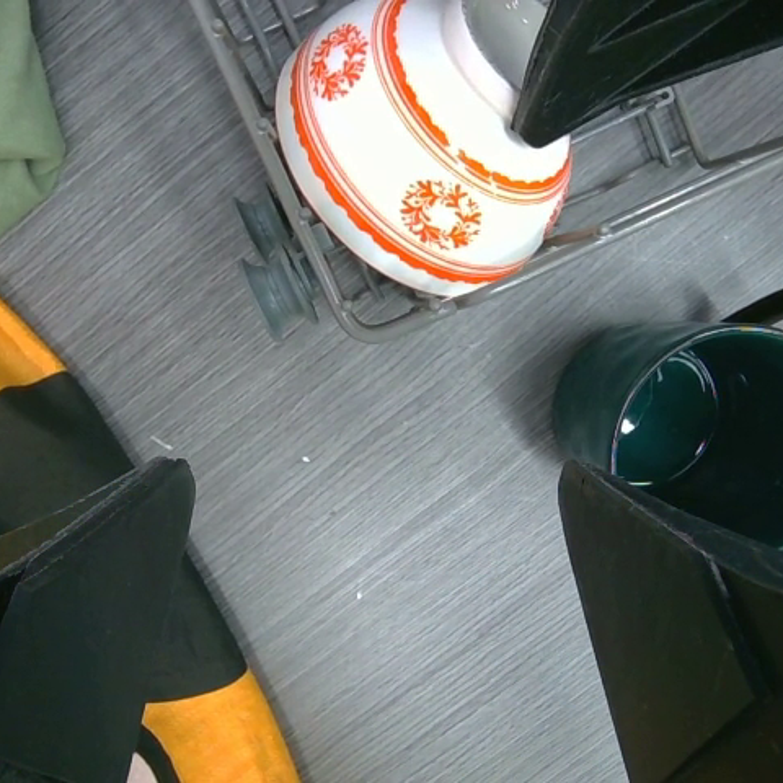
Want the mug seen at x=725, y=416 farther from the image centre? Push it from which side, left or right?
[A] left
[B] right
[A] left
If I flick the mug sideways toward whichever left-or-right border of the image is closest, does it go left or right?
[A] left
[B] right
[B] right
